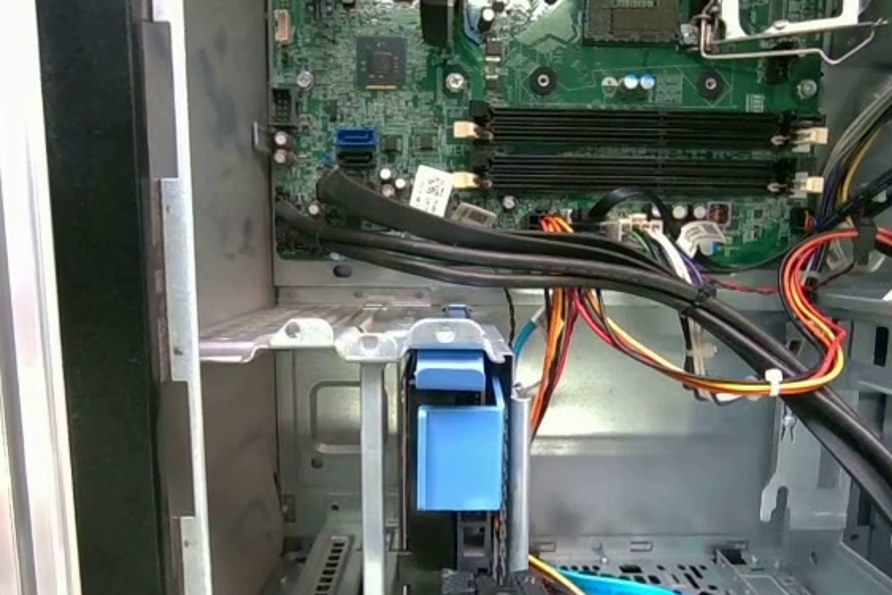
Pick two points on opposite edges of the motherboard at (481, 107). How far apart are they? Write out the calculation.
True size ~ 24.2 cm
Endpoints: (272, 107), (816, 107)
Size in pixels = 816 - 272 = 544 px
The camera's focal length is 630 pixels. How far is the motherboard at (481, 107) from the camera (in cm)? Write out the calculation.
Depth = focal length * true size / size in pixels = 630 * 24.2 / 544 = 28.0 cm
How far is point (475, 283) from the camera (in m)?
0.216
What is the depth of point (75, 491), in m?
0.136
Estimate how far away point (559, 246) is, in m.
0.223
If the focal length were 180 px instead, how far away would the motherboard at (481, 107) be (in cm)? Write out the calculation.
Depth = focal length * true size / size in pixels = 180 * 24.2 / 544 = 8.0 cm
